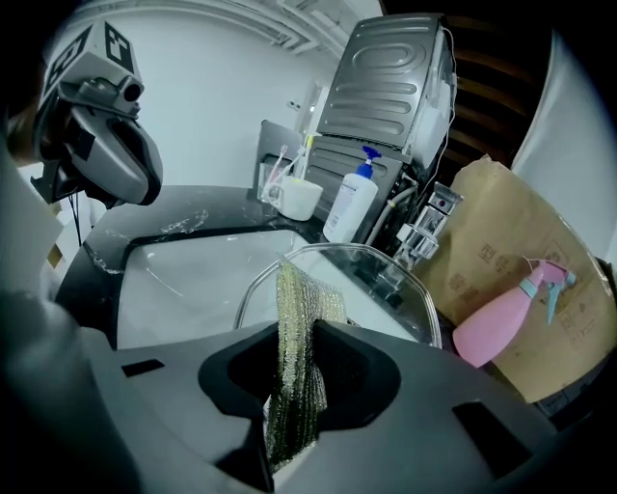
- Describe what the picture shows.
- A gripper holds a shiny yellow-green cloth near a clear glass dish at a white sink with a dark countertop, with a white cup, a blue-topped pump bottle, a faucet, a pink spray bottle and brown cardboard around it, and another gripper-like device at the upper left.
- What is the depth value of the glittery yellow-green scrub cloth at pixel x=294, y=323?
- approx. 9.1 centimetres
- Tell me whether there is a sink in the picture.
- Yes, there is a white sink set into a dark countertop.
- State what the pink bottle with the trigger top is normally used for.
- It is normally used for spraying liquid, such as water or a cleaning solution.
